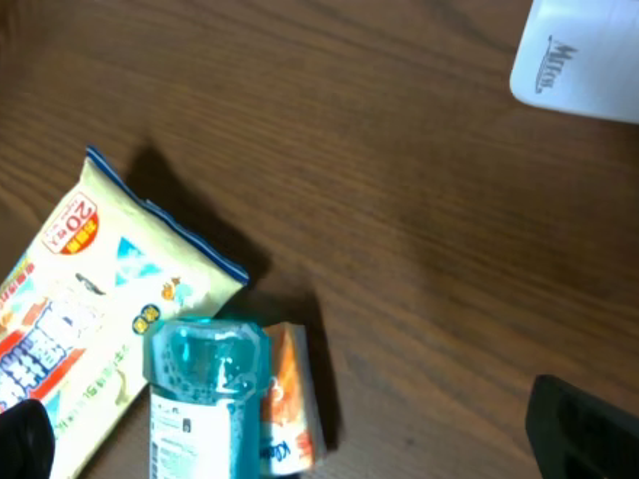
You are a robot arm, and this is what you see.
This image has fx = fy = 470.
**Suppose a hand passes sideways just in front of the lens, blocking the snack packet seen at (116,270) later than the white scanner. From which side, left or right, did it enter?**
right

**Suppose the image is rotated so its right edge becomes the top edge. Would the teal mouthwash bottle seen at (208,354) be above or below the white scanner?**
below

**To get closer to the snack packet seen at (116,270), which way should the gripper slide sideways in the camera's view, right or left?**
left

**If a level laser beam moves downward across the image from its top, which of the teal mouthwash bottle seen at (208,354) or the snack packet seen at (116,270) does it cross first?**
the snack packet

